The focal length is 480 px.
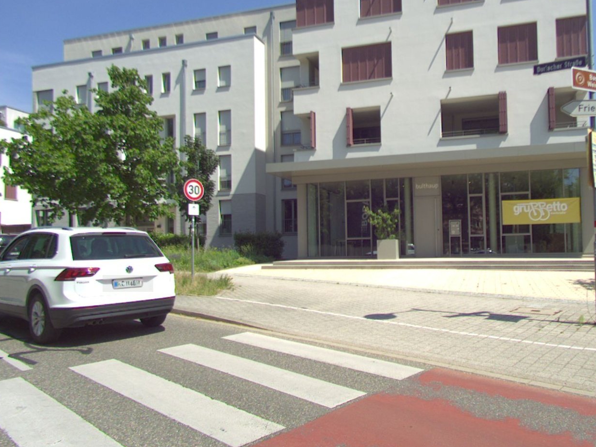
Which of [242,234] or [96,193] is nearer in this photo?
[96,193]

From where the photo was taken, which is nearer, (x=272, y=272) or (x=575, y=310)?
(x=575, y=310)

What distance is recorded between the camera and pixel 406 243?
2085cm

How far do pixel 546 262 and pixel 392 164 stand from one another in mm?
7073

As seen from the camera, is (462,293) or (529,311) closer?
(529,311)

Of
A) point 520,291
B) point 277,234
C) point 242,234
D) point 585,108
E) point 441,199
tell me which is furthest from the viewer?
point 242,234

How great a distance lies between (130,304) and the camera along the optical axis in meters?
6.62

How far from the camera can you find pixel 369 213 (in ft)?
64.9

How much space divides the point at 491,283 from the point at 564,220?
25.9 ft

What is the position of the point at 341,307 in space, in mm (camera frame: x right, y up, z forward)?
(907, -1656, 9761)

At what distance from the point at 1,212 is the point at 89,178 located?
112 ft

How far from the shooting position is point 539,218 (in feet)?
61.1

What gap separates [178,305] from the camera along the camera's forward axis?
721 cm

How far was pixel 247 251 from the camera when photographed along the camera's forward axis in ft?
86.7

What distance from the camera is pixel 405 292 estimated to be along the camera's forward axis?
11918 millimetres

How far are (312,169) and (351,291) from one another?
9.37 m

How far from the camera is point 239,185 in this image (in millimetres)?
31379

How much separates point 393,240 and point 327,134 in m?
5.99

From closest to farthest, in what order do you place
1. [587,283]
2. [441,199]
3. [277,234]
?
[587,283], [441,199], [277,234]

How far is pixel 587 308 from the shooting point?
8365 millimetres

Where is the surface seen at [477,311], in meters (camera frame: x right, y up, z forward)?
(3.33, -1.58, 8.56)

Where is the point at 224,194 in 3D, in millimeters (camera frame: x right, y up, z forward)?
(-4623, 1798, 31735)

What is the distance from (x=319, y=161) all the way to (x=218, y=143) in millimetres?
11771
